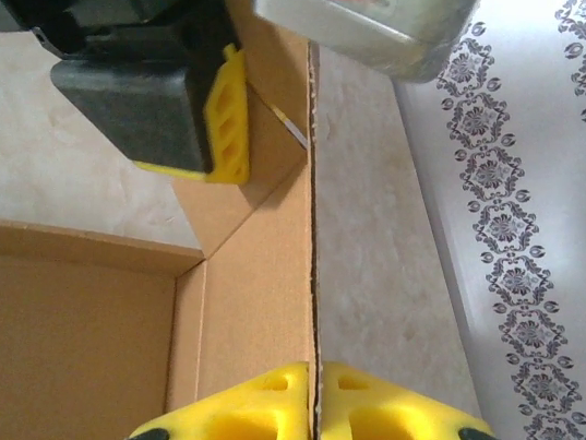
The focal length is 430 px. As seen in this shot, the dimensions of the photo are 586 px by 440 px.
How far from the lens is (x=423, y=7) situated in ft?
0.24

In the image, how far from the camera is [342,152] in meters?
0.43

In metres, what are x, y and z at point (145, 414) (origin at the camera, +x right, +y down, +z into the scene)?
(-0.090, 0.119, 0.265)

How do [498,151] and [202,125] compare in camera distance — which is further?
[498,151]

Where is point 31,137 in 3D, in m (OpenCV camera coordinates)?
(-0.164, -0.052, 0.274)

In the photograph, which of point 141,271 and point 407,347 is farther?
point 407,347

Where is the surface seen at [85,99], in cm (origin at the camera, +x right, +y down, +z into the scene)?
(-6.4, -3.7, 13.5)

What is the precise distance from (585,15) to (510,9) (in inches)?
2.74

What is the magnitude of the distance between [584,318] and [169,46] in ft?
1.51

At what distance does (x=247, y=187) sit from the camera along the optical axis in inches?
7.49

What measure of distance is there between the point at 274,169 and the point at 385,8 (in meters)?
0.10

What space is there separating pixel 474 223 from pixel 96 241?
397mm

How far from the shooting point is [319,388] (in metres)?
0.07

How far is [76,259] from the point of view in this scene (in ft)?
0.83

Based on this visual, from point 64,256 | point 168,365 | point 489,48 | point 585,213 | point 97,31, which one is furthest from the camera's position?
point 489,48

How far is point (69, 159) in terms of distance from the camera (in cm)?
28.4

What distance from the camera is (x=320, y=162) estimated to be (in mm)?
411

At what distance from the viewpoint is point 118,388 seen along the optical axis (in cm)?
26.0

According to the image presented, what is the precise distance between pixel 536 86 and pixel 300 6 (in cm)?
40.7

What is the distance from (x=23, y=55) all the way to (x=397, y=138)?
35.6 cm

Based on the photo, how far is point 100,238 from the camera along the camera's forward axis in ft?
0.76

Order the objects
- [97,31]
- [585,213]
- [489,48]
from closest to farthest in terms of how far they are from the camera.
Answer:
[97,31] < [585,213] < [489,48]

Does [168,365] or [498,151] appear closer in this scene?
[168,365]
